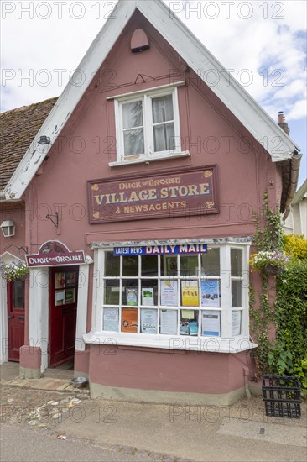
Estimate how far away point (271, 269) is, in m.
5.88
